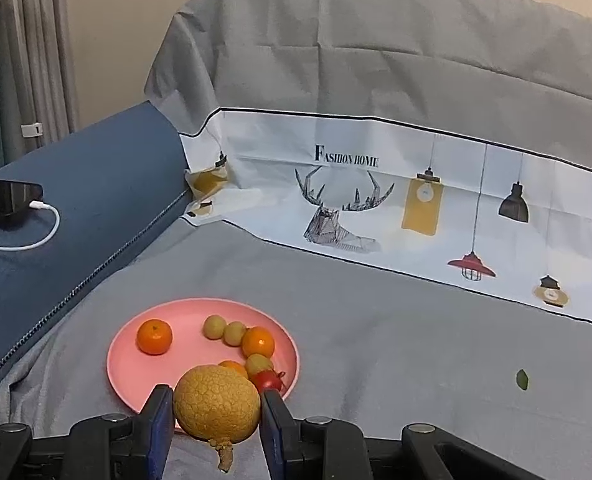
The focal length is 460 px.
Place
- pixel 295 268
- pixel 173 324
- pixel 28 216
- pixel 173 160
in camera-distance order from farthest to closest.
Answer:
pixel 173 160 > pixel 295 268 > pixel 173 324 > pixel 28 216

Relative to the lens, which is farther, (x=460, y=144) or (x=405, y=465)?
(x=460, y=144)

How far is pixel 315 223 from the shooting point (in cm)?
78.6

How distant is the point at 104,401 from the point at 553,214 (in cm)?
76.4

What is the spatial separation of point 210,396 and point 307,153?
75.1cm

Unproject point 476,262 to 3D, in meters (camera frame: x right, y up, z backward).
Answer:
(0.296, -0.031, -0.723)

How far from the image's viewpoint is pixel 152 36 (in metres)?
1.026

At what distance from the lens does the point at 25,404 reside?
0.376 metres

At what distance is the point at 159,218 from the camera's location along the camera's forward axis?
2.372 ft

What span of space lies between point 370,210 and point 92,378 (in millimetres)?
544

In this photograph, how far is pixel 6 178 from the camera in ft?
1.694

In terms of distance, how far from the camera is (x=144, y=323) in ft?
1.595

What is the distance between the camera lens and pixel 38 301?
0.453 m

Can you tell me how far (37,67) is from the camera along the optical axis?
0.963 meters

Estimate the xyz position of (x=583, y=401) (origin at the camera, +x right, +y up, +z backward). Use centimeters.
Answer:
(35.9, -18.0, -46.5)

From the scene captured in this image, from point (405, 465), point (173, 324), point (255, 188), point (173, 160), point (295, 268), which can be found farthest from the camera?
point (255, 188)

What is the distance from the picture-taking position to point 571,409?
45.7cm

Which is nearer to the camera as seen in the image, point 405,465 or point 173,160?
point 405,465

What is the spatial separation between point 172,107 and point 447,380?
66.2cm

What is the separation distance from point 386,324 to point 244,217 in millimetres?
326

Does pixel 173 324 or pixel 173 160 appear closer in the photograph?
pixel 173 324

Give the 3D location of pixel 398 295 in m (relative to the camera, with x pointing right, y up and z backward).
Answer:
(0.144, -0.074, -0.640)

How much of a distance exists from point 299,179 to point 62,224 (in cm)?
47.0
